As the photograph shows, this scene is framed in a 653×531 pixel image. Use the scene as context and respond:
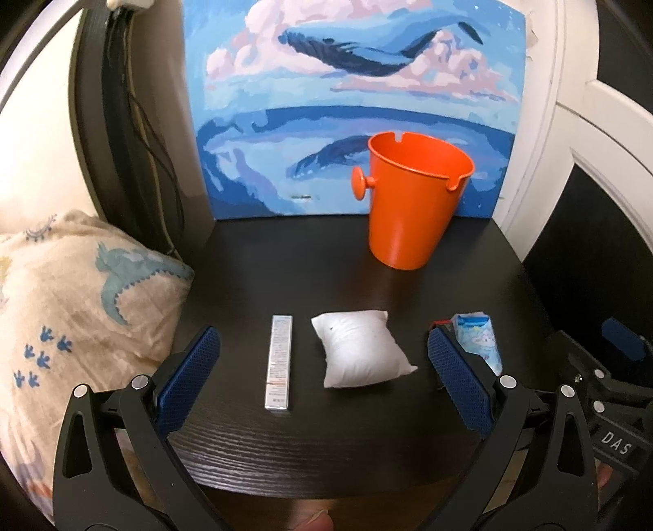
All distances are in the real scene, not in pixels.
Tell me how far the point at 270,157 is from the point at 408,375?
317 mm

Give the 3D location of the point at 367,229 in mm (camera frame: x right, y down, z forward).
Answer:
(62, -48, 365)

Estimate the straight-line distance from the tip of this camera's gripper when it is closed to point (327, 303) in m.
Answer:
0.15

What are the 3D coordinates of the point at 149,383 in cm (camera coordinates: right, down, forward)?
(-5.9, 4.1, 6.1)

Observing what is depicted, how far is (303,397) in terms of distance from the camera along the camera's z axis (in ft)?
0.69

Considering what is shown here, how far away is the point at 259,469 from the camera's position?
0.16m

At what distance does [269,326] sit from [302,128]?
0.25 metres

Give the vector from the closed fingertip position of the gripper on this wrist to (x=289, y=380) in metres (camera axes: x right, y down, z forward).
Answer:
(-0.034, 0.078, 0.090)

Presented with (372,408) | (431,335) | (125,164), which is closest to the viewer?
(431,335)

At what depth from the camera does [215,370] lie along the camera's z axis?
0.734ft

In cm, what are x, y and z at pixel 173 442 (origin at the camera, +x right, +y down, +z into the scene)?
(-14.8, 17.7, 16.4)

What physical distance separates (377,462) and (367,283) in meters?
0.20

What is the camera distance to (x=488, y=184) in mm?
342

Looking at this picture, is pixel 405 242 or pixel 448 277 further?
pixel 448 277

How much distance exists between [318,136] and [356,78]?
0.311 ft

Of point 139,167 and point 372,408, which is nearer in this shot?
point 372,408

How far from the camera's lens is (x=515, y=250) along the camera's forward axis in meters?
0.43

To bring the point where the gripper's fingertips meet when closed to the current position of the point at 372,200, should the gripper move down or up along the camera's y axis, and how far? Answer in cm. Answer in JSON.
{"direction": "up", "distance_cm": 10.4}

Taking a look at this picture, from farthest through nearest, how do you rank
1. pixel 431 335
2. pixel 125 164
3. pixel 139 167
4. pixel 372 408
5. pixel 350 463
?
pixel 139 167, pixel 125 164, pixel 372 408, pixel 350 463, pixel 431 335

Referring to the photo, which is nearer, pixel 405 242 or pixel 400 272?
pixel 405 242

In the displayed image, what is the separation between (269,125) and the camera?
290mm

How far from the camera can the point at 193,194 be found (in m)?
0.41

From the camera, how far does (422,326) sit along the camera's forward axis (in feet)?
0.84

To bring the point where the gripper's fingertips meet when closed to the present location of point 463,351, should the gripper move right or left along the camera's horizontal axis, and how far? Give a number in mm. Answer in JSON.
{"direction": "right", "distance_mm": 54}

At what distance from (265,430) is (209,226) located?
1.260ft

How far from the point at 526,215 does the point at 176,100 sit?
670mm

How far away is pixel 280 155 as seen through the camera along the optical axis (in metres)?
0.32
